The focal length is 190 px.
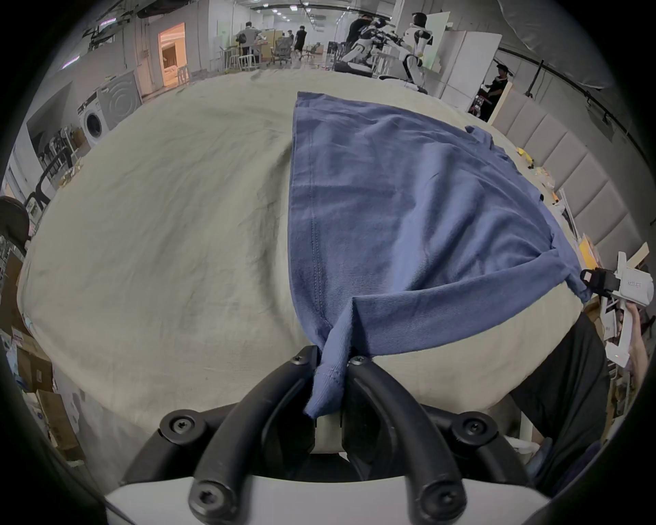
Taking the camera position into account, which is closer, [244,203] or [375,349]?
[375,349]

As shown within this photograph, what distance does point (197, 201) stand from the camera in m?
0.149

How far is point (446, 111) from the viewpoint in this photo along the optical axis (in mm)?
529

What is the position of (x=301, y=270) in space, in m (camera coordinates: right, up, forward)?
(-0.018, -0.005, 0.128)

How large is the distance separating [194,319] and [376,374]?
11.2cm

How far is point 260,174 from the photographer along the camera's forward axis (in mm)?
171

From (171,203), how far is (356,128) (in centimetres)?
24.5

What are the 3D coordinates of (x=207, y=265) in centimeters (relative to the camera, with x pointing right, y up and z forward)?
(-8.6, -0.1, 12.2)

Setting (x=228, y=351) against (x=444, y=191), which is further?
(x=444, y=191)

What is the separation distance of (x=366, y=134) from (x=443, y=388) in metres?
0.284

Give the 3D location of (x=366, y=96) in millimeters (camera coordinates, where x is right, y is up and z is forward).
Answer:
(98, 433, 379)

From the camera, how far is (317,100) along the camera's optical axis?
27.6 cm

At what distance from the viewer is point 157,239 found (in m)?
0.126

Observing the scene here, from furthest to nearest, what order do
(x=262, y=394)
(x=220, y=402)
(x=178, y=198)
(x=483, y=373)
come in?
(x=178, y=198) > (x=483, y=373) > (x=220, y=402) > (x=262, y=394)

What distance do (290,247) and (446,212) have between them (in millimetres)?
144

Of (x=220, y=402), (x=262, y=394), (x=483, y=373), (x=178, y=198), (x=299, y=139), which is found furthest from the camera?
(x=299, y=139)

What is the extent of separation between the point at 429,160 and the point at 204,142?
29.7cm

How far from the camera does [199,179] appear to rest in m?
0.163

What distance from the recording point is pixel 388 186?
6.70 inches

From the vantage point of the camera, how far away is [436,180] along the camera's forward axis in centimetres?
17.1

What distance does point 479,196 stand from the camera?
174mm

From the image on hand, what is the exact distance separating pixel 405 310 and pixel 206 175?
22.4 cm

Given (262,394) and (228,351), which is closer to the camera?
(262,394)
